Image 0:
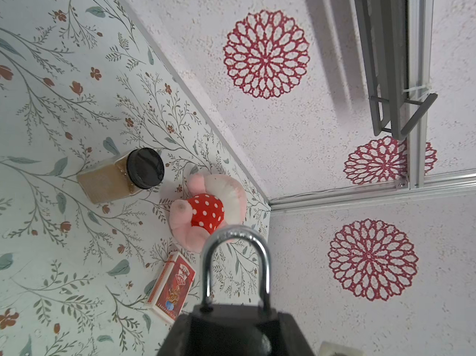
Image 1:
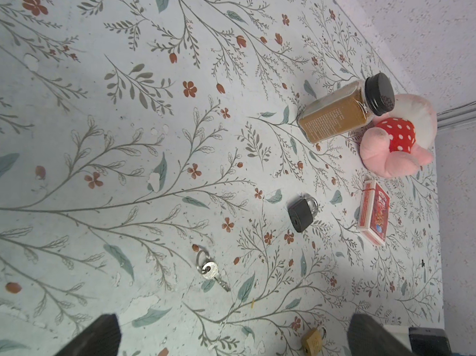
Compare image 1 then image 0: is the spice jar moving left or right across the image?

Left.

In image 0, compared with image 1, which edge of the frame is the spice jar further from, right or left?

Right.

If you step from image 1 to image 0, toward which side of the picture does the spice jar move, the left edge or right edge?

Left edge.

